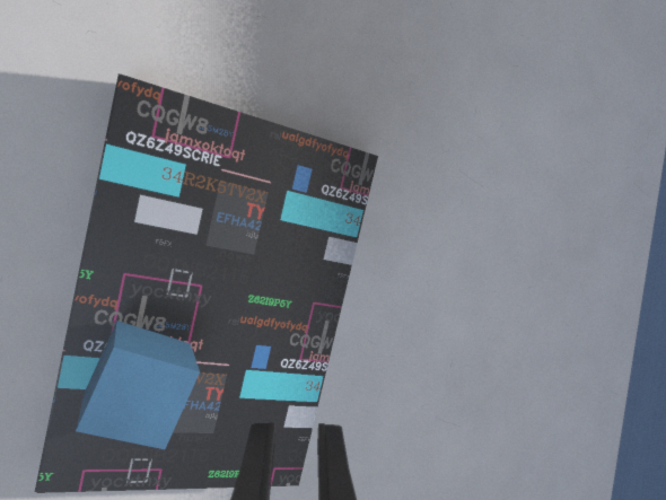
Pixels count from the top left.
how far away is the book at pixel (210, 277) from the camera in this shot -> 23.7 cm, roughly.
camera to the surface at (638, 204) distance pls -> Approximately 40.6 cm.
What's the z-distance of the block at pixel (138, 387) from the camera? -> The camera is 19.4 cm from the block at pixel (138, 387).
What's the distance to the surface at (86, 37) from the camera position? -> About 22.2 cm from the camera.
